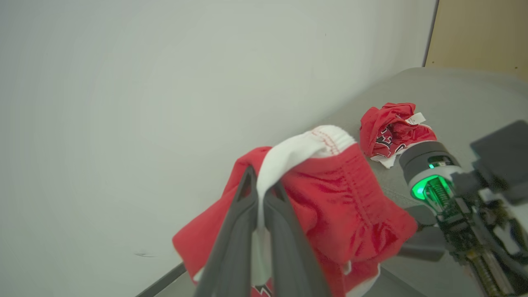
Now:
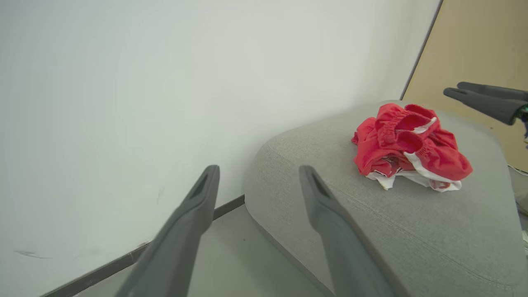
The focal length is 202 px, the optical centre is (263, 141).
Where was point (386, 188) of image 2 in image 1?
[388, 167]
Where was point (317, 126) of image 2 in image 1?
[330, 119]
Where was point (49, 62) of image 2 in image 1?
[132, 126]
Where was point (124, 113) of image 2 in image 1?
[182, 146]
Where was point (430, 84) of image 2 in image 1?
[449, 43]
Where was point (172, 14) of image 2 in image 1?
[200, 69]
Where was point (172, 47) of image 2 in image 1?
[204, 91]
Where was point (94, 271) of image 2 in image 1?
[180, 260]
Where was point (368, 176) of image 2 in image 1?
[372, 159]
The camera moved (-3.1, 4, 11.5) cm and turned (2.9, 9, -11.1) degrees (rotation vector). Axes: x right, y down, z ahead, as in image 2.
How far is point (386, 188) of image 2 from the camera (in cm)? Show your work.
Same point in image 1: (388, 167)
Lens distortion: small
With the camera's turn undone = (388, 167) rotated by (-2.9, -9, 11.1) degrees = (341, 194)
Parallax in x = 341 - 386 = -45 px
Pixels from centre = 341 - 263 = 78 px
Depth = (focal length * move right - pixels from centre * move ahead) / parallax = (202 * (-3.1) - 78 * 11.5) / (-45) = (-626.2 - 897) / (-45) = -1523.2 / (-45) = 33.8 cm
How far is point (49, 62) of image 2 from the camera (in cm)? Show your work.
Same point in image 1: (132, 126)
Lens distortion: too large to triangulate
Depth ~ 25.7 cm
